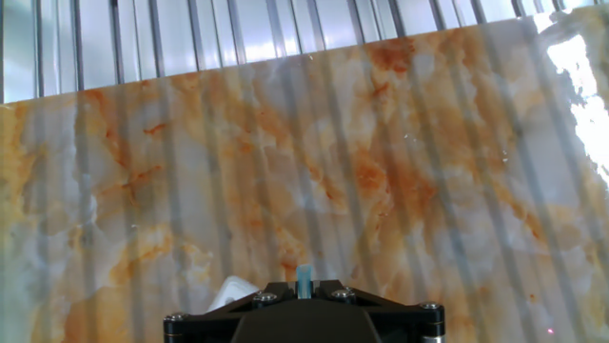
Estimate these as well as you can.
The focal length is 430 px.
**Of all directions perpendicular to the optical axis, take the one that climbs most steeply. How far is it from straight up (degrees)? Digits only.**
75

